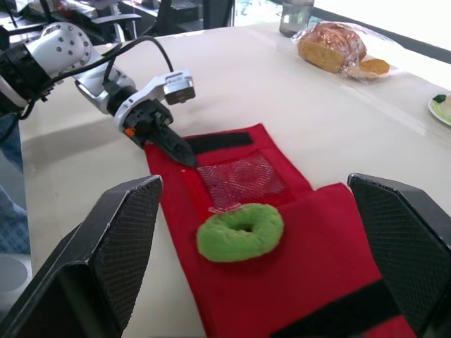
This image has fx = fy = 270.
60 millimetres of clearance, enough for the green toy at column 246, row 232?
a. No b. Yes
b.
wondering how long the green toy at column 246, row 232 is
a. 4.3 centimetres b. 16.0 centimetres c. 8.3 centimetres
c.
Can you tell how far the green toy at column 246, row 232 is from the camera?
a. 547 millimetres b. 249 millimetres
b.
